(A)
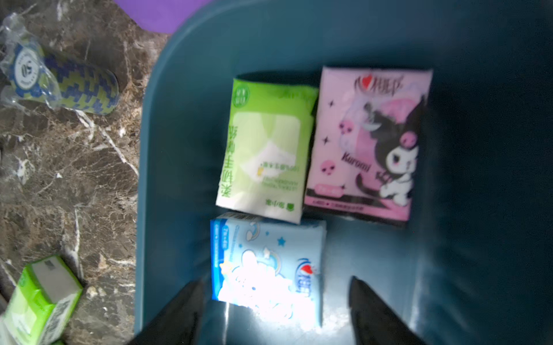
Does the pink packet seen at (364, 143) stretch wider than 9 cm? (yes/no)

No

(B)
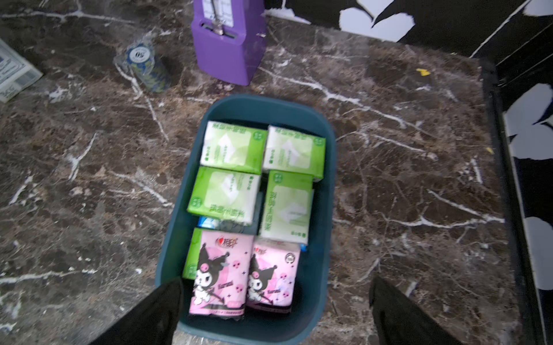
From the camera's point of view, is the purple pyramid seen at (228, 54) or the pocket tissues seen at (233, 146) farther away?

purple pyramid

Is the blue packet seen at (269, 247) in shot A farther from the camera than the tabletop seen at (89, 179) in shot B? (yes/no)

No

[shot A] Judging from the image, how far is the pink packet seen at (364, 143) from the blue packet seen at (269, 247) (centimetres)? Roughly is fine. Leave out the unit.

7

